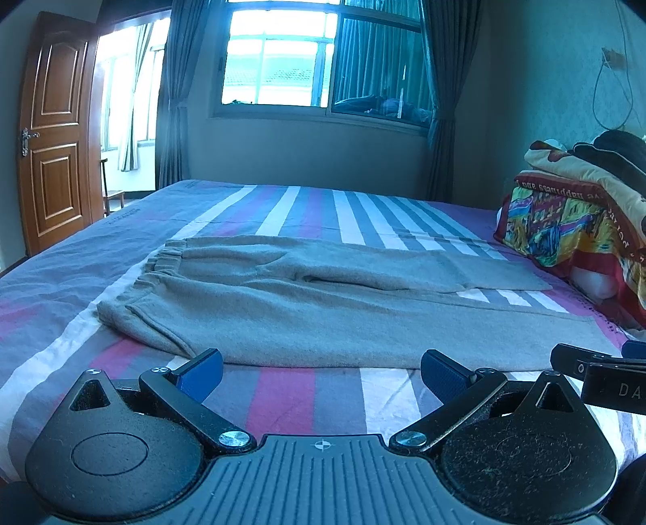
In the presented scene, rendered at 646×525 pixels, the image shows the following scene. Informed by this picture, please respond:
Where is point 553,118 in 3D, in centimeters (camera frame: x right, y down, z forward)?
(133.9, -87.8, 118.8)

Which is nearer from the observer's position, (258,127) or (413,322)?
(413,322)

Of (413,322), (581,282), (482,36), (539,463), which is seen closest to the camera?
(539,463)

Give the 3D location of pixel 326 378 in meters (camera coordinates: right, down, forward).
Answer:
(0.002, 0.100, 0.261)

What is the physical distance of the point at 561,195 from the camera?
59.9cm

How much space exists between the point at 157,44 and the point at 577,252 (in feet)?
13.574

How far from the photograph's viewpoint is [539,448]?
4.7 cm

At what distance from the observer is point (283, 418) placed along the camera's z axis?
8.33 inches

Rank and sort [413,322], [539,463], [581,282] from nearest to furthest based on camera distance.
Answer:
[539,463] < [413,322] < [581,282]

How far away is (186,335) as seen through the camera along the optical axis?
0.270 m

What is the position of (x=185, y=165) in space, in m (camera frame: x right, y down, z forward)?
(-0.945, -0.704, 1.802)

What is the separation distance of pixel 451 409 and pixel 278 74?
7.983 feet

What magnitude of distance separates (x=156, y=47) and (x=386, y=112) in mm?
2876

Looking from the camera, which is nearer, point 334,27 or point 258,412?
point 258,412

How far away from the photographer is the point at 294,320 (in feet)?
1.077

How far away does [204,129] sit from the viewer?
1.780 metres

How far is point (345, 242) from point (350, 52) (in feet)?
6.960

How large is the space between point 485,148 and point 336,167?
46.02 inches

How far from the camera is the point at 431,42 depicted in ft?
5.255

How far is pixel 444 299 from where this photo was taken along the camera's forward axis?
1.368ft

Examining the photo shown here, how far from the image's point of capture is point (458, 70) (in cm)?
167.5

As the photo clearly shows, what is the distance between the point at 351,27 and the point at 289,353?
254.2 centimetres
